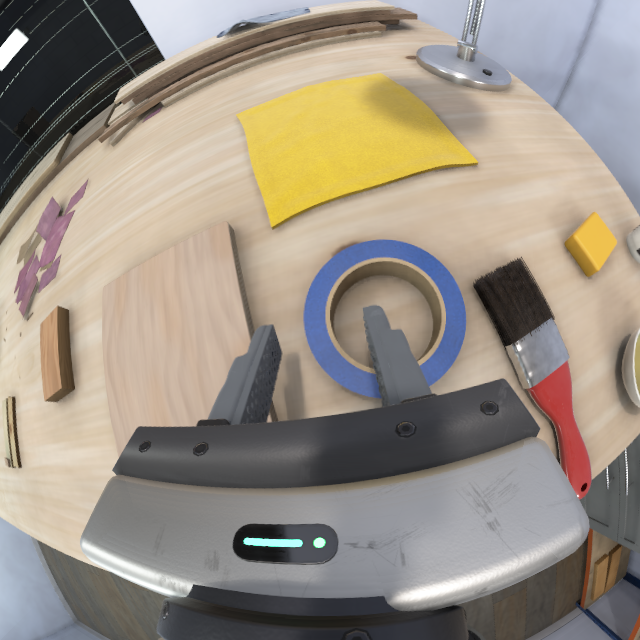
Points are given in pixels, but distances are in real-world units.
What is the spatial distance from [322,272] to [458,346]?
0.107 meters

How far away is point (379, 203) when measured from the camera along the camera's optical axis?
0.230 m

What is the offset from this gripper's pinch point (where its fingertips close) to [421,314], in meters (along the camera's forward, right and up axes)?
(0.047, 0.077, 0.010)

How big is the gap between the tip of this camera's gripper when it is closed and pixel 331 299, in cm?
4.1

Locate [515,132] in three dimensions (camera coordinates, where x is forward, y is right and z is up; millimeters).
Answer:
(234, 252, 242)

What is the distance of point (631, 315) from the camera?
0.159 meters

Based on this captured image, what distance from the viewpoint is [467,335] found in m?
0.190

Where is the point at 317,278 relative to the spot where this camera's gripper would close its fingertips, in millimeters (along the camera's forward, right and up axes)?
(40, -2, 35)

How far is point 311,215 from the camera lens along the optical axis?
0.778ft

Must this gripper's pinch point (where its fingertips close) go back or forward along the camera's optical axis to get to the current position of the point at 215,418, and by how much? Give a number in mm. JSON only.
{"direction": "back", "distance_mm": 64}

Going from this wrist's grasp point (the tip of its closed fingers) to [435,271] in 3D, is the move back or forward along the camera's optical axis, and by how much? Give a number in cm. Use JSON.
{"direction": "forward", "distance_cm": 2.8}

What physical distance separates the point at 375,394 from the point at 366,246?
104mm

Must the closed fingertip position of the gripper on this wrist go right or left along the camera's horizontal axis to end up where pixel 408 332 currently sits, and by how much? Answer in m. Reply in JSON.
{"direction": "right", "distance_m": 0.066}

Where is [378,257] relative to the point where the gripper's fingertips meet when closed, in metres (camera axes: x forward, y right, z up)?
(0.037, 0.041, 0.051)

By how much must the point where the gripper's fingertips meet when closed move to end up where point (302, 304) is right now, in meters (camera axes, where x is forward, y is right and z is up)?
(0.064, -0.014, 0.018)

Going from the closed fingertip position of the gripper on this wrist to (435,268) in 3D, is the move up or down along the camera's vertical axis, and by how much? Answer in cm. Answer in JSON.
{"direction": "up", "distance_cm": 4.3}

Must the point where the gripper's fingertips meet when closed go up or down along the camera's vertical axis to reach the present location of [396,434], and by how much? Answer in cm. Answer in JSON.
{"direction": "down", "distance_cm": 1.9}

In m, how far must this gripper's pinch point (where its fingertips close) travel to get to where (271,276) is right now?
0.095

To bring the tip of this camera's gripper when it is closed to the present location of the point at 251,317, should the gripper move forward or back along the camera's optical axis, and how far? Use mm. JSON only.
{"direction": "forward", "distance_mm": 67}

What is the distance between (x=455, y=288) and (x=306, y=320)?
0.349 ft
